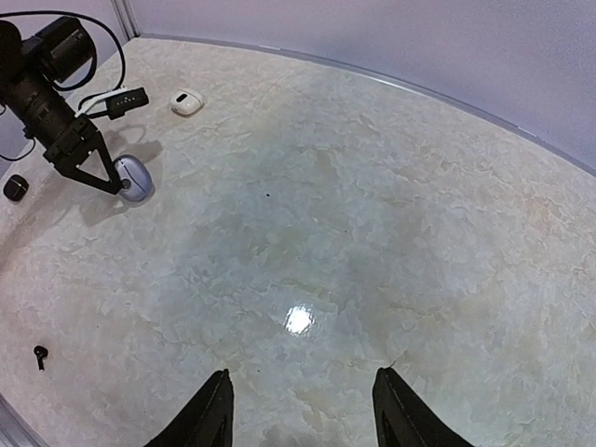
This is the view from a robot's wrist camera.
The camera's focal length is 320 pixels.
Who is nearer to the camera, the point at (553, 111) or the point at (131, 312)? Measured from the camera, the closer of the point at (553, 111) and the point at (131, 312) is the point at (131, 312).
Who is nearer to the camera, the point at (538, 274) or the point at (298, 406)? Measured from the camera, the closer of the point at (538, 274) and the point at (298, 406) is the point at (298, 406).
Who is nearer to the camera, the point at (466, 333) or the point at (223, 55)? Measured from the camera, the closer of the point at (466, 333) and the point at (223, 55) is the point at (466, 333).
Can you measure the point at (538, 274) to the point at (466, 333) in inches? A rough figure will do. The Euclidean distance from the point at (538, 274) to the point at (466, 333) measures 6 in.
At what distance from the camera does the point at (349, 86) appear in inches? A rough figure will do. Measured from the camera, the point at (349, 86) is 19 in away.
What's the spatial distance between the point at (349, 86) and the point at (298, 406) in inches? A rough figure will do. The real-world distance between the point at (349, 86) and the point at (298, 406) is approximately 18 in.
